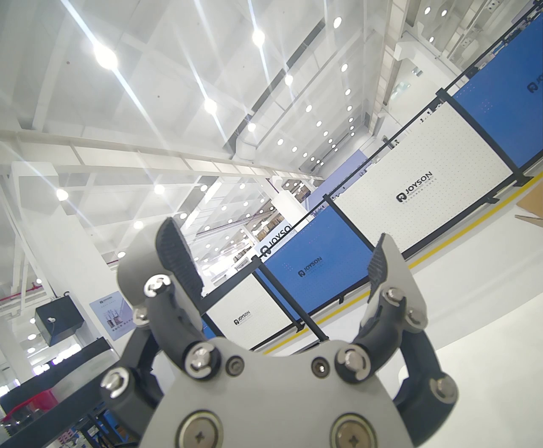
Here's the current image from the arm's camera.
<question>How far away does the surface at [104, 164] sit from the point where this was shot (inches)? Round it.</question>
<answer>221in</answer>
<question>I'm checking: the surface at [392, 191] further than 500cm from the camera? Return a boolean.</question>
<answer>false</answer>
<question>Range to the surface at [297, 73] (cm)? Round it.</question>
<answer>893cm</answer>
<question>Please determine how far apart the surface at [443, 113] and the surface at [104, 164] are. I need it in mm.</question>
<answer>7639mm</answer>
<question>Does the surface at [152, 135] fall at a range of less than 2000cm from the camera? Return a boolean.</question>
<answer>true</answer>
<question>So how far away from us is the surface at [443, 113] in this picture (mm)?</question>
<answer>1861mm</answer>
